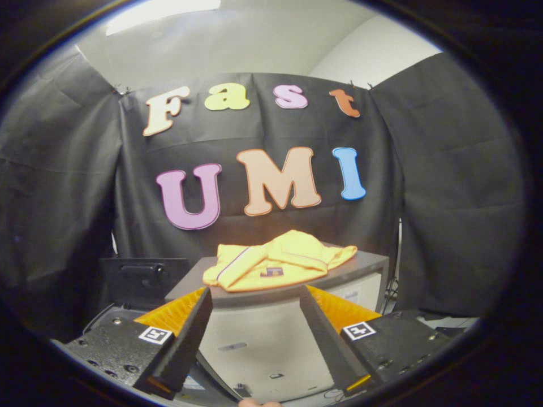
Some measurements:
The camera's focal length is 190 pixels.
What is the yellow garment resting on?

The yellow garment is resting on top of a cabinet with a grey top.

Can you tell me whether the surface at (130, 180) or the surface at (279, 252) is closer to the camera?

the surface at (279, 252)

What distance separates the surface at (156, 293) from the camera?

approximately 44.6 cm

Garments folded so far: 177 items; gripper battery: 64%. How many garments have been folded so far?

So far, 177 items have been folded.

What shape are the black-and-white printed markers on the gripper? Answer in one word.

Square

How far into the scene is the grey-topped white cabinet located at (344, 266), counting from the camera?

approximately 29.6 cm

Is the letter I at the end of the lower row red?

No, it is blue.

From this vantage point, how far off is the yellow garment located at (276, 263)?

approximately 31.7 cm

